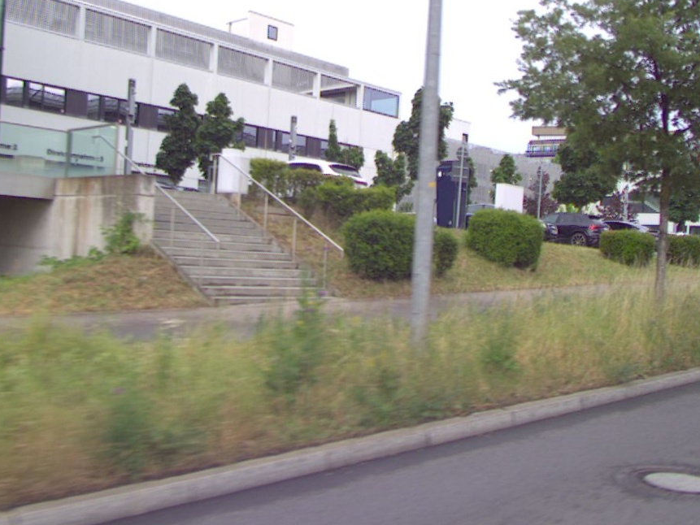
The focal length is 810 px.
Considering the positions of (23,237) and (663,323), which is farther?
(23,237)

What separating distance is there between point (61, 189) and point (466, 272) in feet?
31.9

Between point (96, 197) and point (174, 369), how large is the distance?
33.1ft

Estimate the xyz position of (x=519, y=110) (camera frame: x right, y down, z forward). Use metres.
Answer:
(3.00, -2.64, 14.66)

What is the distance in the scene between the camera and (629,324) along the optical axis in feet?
35.0

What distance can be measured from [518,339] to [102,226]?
8.56 m

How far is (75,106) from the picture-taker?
152 ft

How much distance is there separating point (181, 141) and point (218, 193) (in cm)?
2156

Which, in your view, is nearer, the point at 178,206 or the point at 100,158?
the point at 178,206

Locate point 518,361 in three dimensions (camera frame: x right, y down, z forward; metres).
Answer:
(1.74, 0.99, 8.56)

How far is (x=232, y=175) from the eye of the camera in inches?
733

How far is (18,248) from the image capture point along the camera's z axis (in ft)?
58.1

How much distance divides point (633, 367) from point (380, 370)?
3.44 metres

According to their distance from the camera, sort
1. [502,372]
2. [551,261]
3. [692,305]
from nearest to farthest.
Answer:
[502,372] → [692,305] → [551,261]

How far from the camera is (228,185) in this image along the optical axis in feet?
61.3

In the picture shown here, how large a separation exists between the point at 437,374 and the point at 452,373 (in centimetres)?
15

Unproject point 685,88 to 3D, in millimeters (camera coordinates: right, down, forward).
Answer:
(5757, -2875, 14264)

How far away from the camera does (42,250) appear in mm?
16913

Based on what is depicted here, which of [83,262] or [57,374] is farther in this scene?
[83,262]

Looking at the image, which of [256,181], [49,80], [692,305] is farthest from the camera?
[49,80]

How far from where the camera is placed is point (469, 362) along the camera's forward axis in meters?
8.19

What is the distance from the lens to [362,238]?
16.7 meters

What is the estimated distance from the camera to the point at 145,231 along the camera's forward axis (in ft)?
47.8
